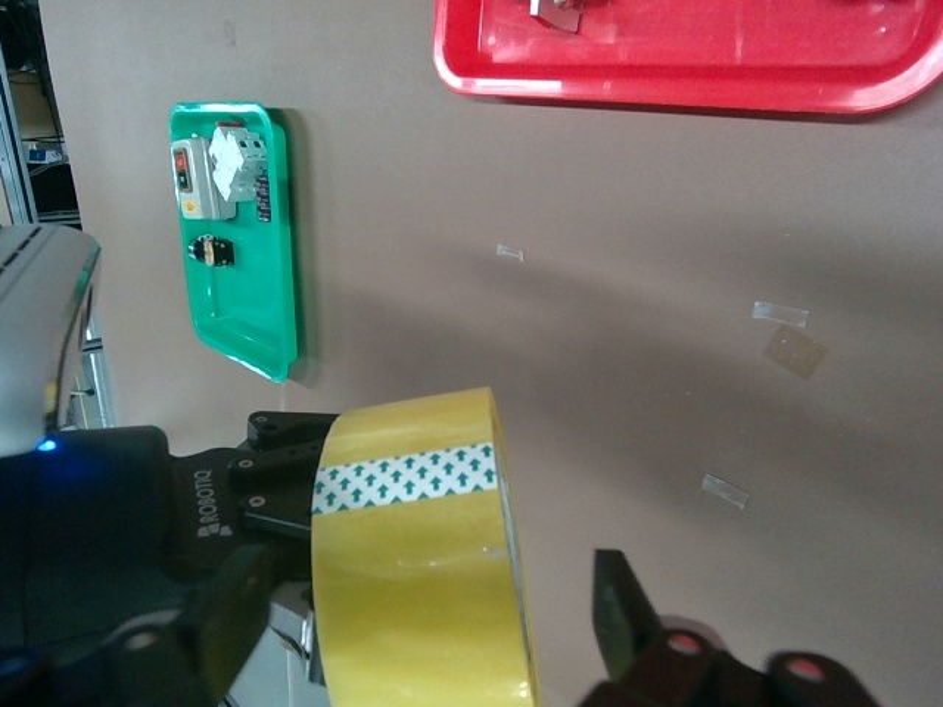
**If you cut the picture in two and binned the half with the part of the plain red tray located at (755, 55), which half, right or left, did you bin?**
right

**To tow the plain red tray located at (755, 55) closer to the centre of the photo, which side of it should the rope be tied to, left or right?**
left

